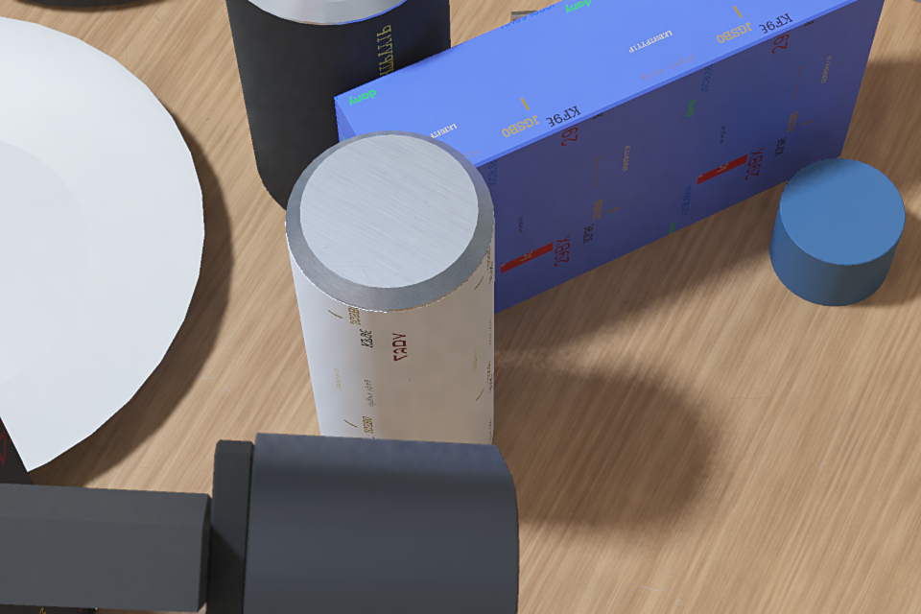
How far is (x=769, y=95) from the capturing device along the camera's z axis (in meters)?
0.613

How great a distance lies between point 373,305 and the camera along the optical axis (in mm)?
501

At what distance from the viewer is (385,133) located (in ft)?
1.714

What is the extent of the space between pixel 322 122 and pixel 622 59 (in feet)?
0.299

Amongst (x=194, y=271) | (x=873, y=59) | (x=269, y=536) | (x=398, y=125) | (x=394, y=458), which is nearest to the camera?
(x=269, y=536)

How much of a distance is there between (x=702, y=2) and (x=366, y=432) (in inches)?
6.24

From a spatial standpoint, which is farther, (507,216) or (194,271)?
(194,271)

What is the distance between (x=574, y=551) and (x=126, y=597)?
317 mm

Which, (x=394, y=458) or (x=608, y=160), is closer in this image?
(x=394, y=458)

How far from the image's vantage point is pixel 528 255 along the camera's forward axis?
62.4 centimetres

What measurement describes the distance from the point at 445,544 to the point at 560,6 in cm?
32.2

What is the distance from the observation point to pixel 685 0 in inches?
23.23

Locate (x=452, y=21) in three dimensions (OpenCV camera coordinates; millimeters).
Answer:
(-3, -99, 703)

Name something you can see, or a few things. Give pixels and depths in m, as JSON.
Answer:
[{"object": "can", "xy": [396, 289], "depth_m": 0.500}]

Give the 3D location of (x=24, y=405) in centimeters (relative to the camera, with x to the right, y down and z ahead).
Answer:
(-13.4, 3.0, 62.3)

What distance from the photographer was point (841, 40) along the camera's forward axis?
607 millimetres

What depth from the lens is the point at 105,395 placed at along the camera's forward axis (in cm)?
61.7

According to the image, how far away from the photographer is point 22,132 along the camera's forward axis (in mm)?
676
